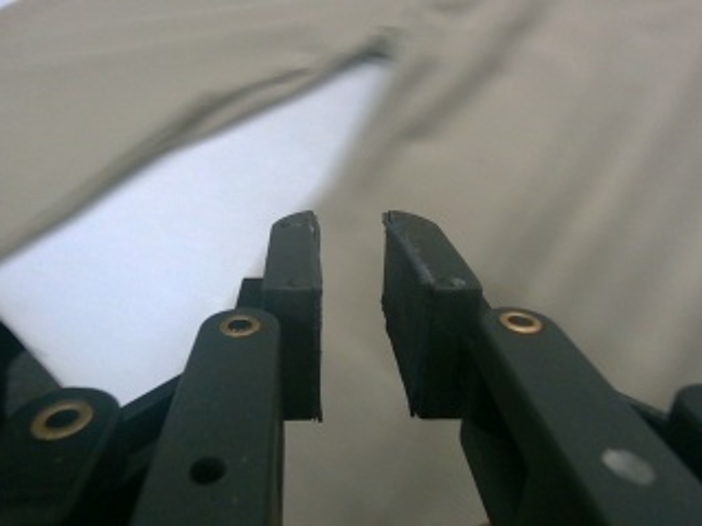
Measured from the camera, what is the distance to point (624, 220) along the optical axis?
0.170m

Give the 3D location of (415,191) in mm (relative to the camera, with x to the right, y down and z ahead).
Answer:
(24, -26, 179)

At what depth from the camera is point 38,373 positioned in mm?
153

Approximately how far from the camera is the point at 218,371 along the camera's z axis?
2.45 inches

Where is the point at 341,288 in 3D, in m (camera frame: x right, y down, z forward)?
(-0.003, 0.008, 0.158)

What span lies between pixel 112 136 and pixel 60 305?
0.079 meters

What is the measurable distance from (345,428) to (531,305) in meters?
0.069

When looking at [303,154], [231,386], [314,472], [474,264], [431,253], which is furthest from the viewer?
[303,154]

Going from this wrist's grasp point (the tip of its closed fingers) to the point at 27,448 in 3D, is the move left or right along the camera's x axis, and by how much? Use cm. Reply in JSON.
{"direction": "left", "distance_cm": 3.8}

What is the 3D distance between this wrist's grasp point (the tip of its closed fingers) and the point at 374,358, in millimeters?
40

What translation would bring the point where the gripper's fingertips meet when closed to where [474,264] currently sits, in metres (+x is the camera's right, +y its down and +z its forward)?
(0.040, -0.006, 0.049)

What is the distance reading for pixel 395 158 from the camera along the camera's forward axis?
0.188 m

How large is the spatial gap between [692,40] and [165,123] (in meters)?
0.236

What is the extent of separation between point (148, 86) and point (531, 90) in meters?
0.170

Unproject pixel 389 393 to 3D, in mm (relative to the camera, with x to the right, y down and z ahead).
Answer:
(11, 38, 140)

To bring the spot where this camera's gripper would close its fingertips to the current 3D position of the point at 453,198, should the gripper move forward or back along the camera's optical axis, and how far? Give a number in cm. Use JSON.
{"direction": "forward", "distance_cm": 6.4}

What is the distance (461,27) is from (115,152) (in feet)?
0.556

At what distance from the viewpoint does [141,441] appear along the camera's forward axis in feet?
0.205

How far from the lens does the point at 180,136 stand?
0.197 metres

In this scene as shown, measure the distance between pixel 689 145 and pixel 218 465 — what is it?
0.689ft

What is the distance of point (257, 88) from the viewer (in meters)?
0.211

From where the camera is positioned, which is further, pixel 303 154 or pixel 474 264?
pixel 303 154

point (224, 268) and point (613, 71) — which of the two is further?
point (613, 71)

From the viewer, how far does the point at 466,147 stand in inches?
7.45

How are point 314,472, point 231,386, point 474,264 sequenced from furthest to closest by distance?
point 474,264, point 314,472, point 231,386

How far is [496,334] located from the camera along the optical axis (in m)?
0.072

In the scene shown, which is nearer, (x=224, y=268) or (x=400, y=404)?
(x=400, y=404)
